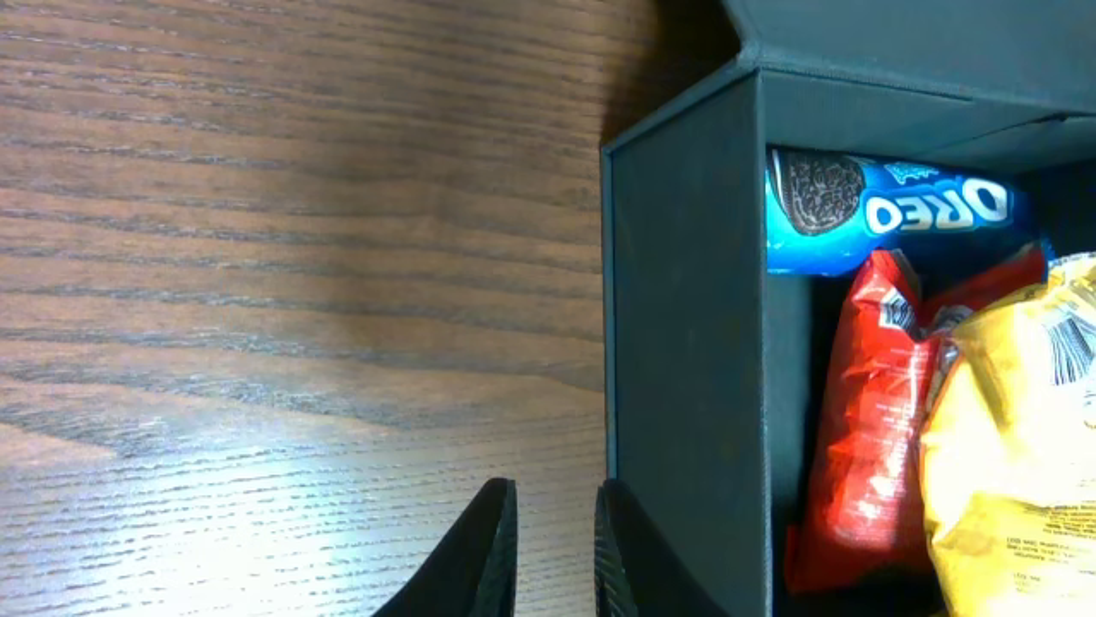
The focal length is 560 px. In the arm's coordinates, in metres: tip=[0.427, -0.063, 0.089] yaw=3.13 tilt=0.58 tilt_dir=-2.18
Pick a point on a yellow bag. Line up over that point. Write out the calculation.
Yellow bag: at (1011, 429)
Where the gripper would land: (446, 413)
Gap right in the picture: about 0.173 m
Gap up in the picture: about -0.002 m
Picture right, in the arm's axes = (cos(yaw), sin(yaw)) = (cos(3.13), sin(3.13)) = (-1.000, 0.012)
Picture up, in the arm's axes = (-sin(yaw), cos(yaw)) = (-0.012, -1.000)
Move = gap right * picture right + gap up * picture up = 0.173 * (-1.000, 0.012) + (-0.002) * (-0.012, -1.000) = (-0.173, 0.004) m
Target = tip + move = (0.427, -0.063) + (-0.173, 0.004) = (0.254, -0.059) m
Length of the move = sqrt((-0.173)^2 + 0.004^2) = 0.173 m
Already lined up (within 0.02 m)? 0.173 >= 0.02, so no
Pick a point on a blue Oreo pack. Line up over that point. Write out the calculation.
Blue Oreo pack: at (850, 204)
Where the gripper would land: (446, 413)
Gap right in the picture: about 0.133 m
Gap up in the picture: about 0.075 m
Picture right, in the arm's axes = (cos(yaw), sin(yaw)) = (cos(3.13), sin(3.13)) = (-1.000, 0.012)
Picture up, in the arm's axes = (-sin(yaw), cos(yaw)) = (-0.012, -1.000)
Move = gap right * picture right + gap up * picture up = 0.133 * (-1.000, 0.012) + 0.075 * (-0.012, -1.000) = (-0.134, -0.073) m
Target = tip + move = (0.427, -0.063) + (-0.134, -0.073) = (0.293, -0.136) m
Length of the move = sqrt((-0.134)^2 + (-0.073)^2) = 0.153 m
Already lined up (within 0.02 m)? 0.153 >= 0.02, so no
